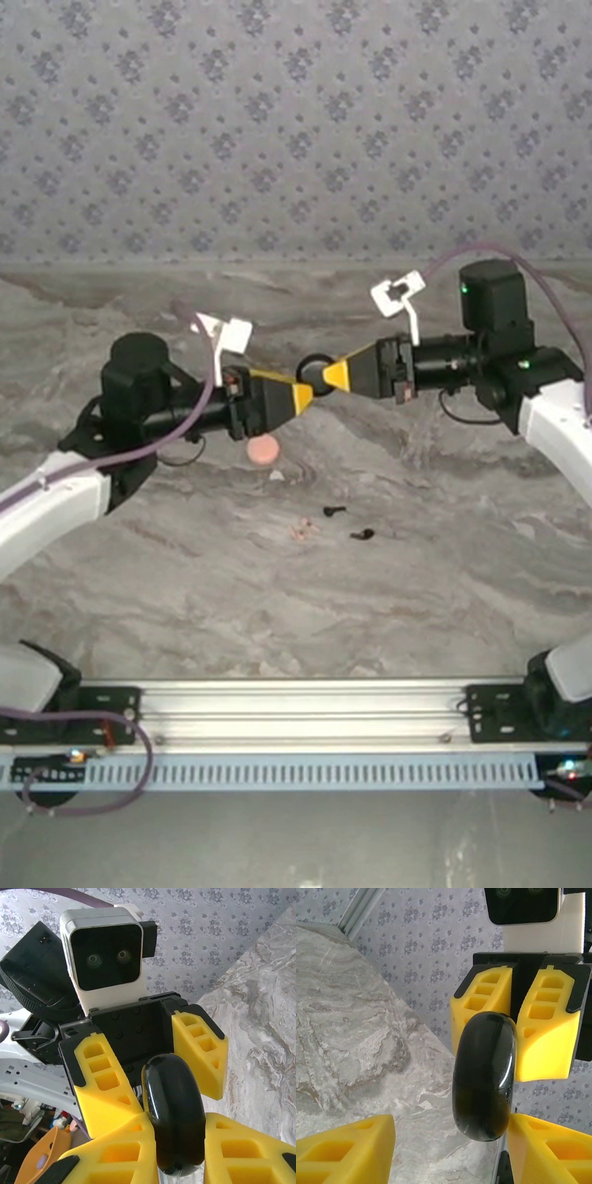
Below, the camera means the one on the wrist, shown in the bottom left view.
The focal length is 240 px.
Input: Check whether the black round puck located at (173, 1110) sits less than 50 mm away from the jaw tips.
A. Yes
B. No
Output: A.
